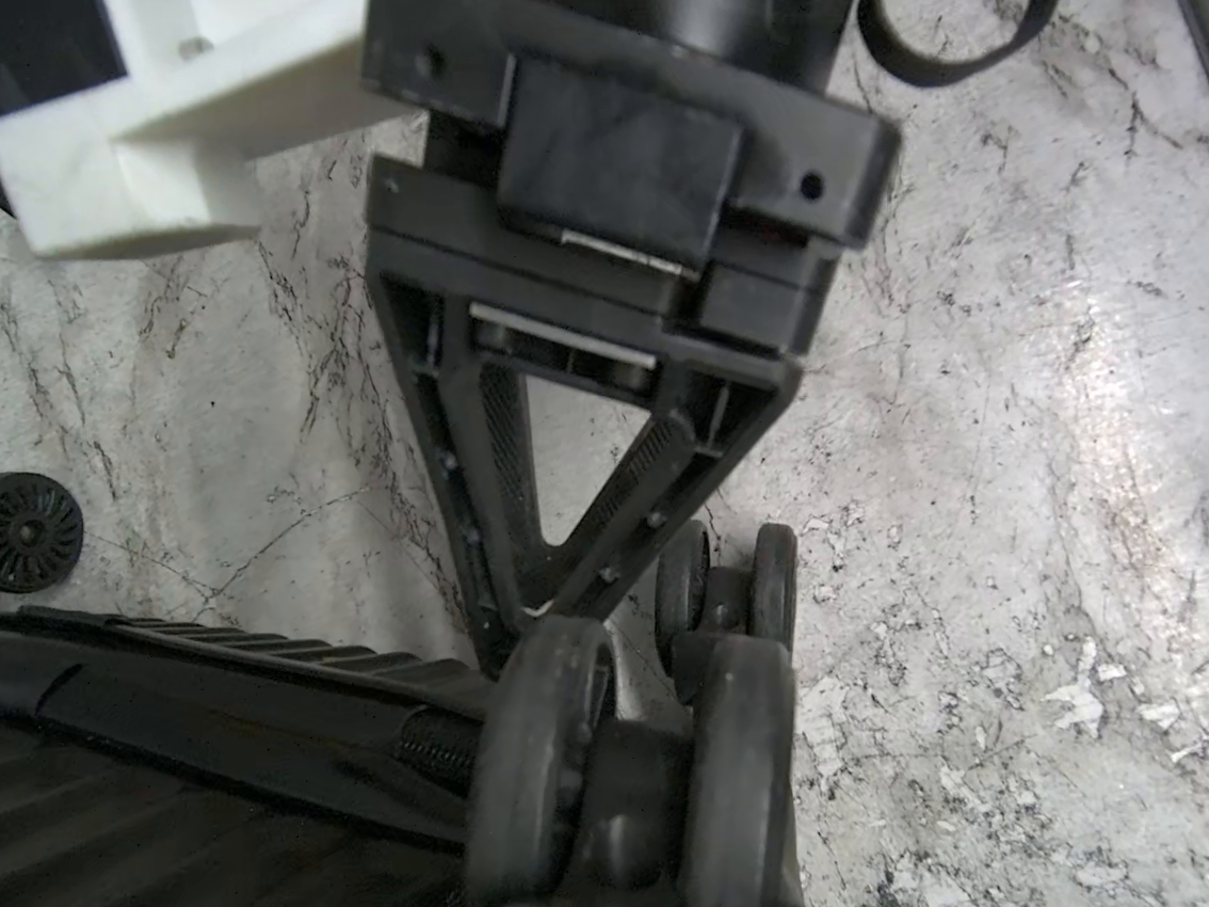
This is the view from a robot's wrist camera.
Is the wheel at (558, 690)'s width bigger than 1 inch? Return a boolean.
False
